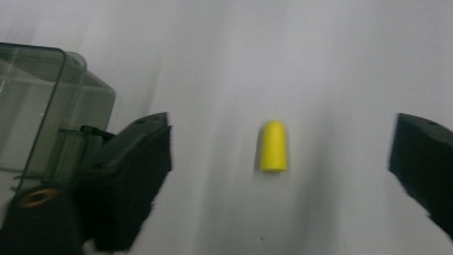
How wide should I open the fingers to get around the small yellow cylinder @ (275, 146)?
Somewhere near 1.2 cm.
How long would the small yellow cylinder @ (275, 146) be if I held it up to a ruler?
Roughly 2.4 cm at its longest.
